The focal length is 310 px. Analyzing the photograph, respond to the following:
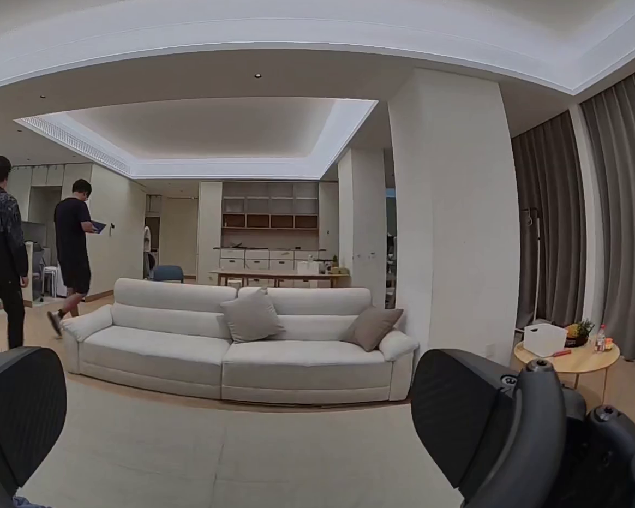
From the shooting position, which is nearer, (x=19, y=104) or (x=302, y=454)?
(x=302, y=454)

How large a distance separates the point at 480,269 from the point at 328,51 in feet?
5.81

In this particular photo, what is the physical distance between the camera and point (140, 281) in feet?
8.21

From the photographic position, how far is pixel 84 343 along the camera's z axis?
1.82 meters

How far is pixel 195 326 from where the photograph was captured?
2424 mm

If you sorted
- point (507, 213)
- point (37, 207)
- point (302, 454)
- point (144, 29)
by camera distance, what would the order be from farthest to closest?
point (37, 207) > point (507, 213) > point (144, 29) > point (302, 454)

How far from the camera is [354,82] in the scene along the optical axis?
6.990 ft

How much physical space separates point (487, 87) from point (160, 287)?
3200 millimetres

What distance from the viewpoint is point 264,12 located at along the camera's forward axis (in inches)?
60.24

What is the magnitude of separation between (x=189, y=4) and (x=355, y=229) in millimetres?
3135

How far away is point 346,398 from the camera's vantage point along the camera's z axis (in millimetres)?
2052

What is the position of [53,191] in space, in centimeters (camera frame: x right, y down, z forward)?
(-467.3, -96.2, 404.2)

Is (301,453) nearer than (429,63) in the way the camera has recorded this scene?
Yes

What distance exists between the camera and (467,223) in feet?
6.56

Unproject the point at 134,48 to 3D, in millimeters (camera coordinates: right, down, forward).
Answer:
(-1161, -1353, 1468)

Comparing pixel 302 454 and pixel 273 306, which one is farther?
pixel 273 306

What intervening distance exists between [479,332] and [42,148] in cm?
544.9

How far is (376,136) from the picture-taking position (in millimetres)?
3453

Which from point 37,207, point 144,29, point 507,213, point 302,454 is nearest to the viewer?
point 302,454

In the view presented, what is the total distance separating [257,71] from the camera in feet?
6.21

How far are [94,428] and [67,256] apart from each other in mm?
2685

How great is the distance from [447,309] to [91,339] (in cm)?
253.8

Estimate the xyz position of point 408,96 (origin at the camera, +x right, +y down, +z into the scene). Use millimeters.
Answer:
(737, -1134, 2093)
